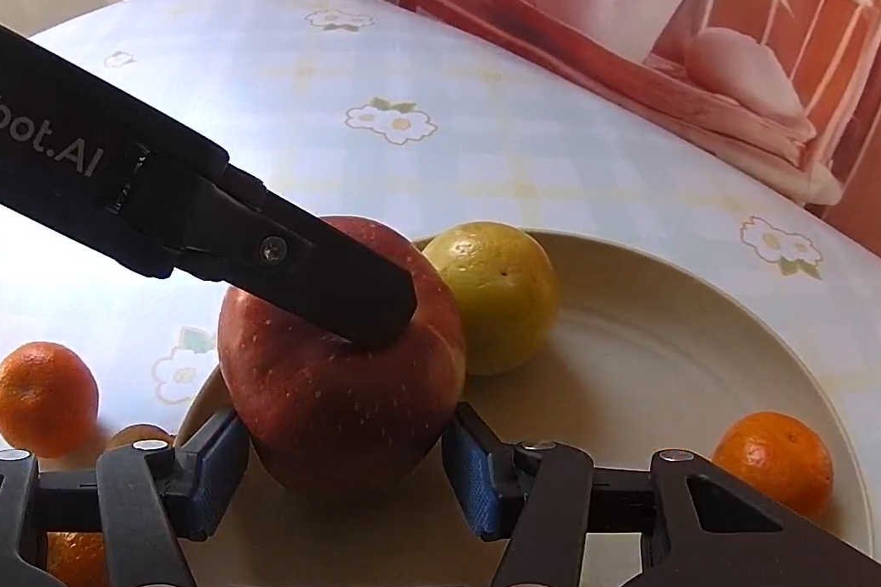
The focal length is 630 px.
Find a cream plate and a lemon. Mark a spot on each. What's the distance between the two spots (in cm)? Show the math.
Cream plate: at (649, 361), depth ≈ 19.0 cm
Lemon: at (498, 273), depth ≈ 16.9 cm
Difference in the image plane ≈ 6.5 cm
Depth difference = 19.0 - 16.9 = 2.1 cm
Total distance = √(difference in the image plane² + depth difference²) = √(6.5² + 2.1²) = 6.8 cm
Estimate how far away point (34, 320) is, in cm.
22.6
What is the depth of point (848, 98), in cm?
29.2
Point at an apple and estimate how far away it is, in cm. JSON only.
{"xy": [338, 418], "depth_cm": 11.4}
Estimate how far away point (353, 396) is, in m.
0.114
